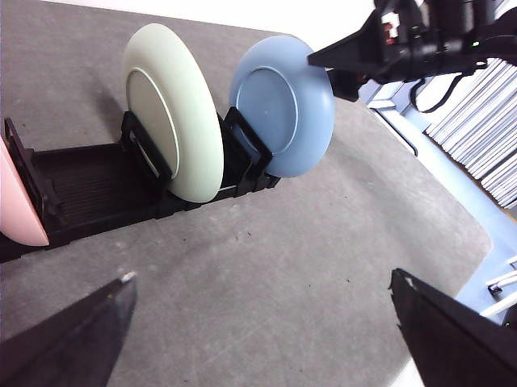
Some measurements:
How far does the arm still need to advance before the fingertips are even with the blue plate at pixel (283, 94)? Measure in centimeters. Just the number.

39.7

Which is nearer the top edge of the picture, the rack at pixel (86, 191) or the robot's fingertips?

The rack at pixel (86, 191)

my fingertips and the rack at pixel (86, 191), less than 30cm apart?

No

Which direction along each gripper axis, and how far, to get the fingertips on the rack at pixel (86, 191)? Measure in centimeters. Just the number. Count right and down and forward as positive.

(-20.7, 7.6, 29.6)

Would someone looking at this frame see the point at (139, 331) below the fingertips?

Yes

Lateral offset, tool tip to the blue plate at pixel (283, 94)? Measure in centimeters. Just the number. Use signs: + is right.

2.3

